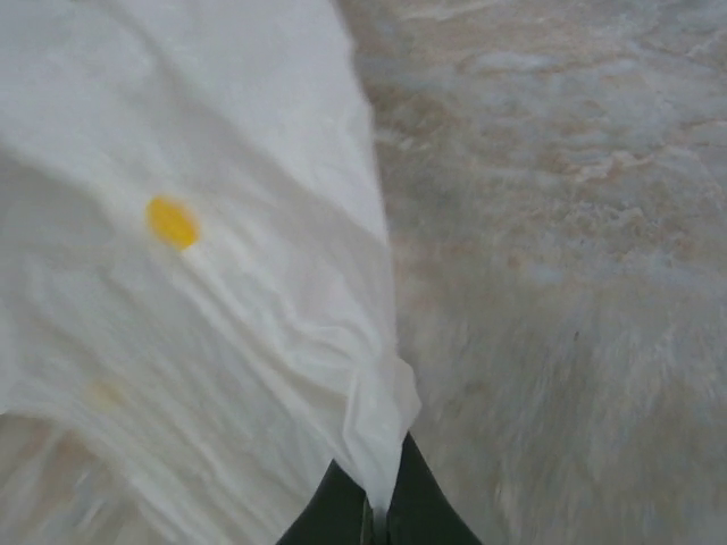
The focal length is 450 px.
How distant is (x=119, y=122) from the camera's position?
175 millimetres

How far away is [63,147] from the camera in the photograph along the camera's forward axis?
0.550ft

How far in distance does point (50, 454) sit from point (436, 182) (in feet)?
0.525

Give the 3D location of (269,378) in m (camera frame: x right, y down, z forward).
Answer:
(-0.031, 0.033, 0.140)

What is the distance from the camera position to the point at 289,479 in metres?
0.130

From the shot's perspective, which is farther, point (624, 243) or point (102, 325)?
point (624, 243)

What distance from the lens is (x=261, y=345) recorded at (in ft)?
0.470

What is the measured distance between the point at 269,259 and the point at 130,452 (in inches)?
2.88

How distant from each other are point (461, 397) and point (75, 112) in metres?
0.183

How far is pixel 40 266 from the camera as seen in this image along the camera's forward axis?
149 mm

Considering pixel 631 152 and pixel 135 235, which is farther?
pixel 631 152

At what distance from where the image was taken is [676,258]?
171 mm

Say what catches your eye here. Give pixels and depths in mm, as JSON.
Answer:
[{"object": "bag", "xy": [375, 432], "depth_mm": 83}]

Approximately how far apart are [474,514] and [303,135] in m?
0.146

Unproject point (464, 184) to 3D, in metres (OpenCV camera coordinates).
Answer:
(0.039, -0.036, 0.180)

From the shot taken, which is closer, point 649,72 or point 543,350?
point 543,350

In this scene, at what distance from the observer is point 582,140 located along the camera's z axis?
193 mm

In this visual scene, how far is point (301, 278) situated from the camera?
0.507ft
